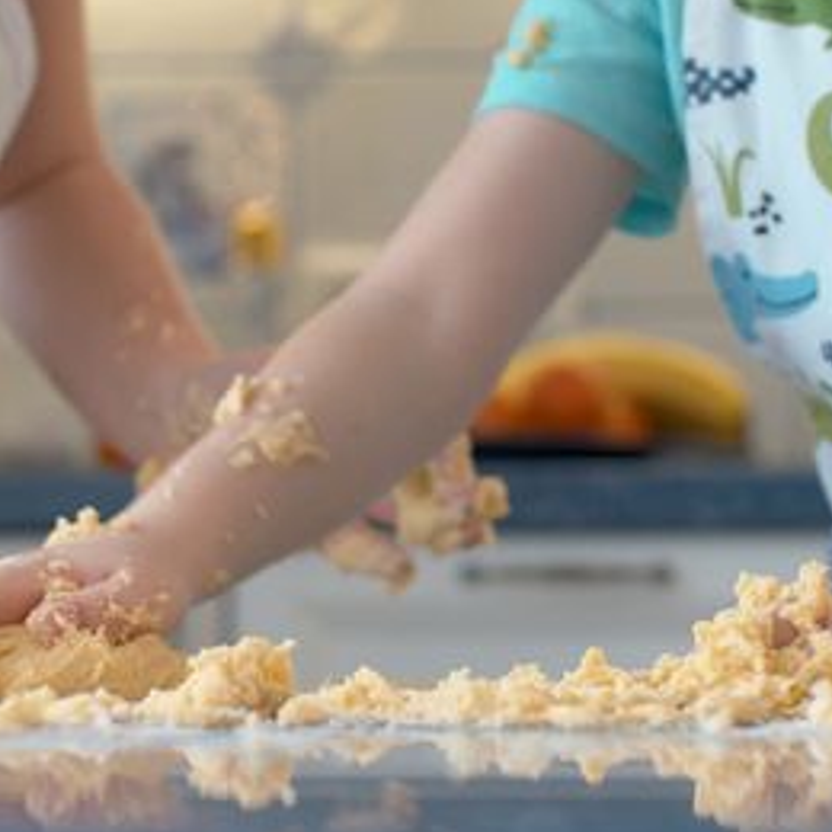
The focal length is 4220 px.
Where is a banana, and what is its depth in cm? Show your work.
Location: (651, 379)
Edges: (516, 353), (747, 408)
Apparent size = √((747 - 516)² + (408 - 353)²) = 237 px
True size ≈ 17.2 cm
Depth = focal length × true size / apparent size = 4220 × 17.2 / 237 = 306.3 cm
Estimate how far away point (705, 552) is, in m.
2.604
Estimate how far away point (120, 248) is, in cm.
187.9
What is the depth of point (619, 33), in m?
1.701
